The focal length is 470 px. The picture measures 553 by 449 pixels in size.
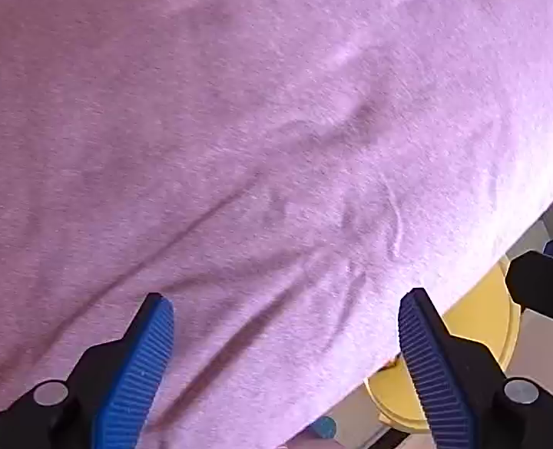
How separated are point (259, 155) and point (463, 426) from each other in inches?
7.43

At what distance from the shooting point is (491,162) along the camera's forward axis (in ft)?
0.960

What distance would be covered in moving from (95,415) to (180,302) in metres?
0.153

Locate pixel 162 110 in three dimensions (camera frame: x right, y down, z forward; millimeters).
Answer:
(-58, -57, 228)

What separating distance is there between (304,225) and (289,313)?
4.7cm

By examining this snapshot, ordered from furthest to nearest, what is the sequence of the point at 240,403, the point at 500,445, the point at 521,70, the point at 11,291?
1. the point at 521,70
2. the point at 240,403
3. the point at 11,291
4. the point at 500,445

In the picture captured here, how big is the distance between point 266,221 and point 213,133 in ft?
0.173

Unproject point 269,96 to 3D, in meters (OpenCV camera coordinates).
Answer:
(-0.004, -0.068, 0.245)

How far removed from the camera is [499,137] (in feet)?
0.963

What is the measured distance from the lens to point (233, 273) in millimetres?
235

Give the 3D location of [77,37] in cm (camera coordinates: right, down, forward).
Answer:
(-10.3, -9.4, 21.3)

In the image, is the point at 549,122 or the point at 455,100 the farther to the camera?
the point at 549,122

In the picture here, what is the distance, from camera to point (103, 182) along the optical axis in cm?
21.9

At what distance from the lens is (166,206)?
0.751ft

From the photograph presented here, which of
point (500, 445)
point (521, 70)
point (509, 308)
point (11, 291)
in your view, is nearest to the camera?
point (500, 445)

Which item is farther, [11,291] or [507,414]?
[11,291]

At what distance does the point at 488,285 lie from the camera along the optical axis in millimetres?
670

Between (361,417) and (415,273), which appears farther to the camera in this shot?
(361,417)

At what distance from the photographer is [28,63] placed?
20.5cm

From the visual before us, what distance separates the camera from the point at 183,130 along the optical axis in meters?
0.231

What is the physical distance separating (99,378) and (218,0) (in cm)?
21.3

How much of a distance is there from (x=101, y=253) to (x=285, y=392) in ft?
0.392

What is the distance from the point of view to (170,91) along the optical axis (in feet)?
0.751
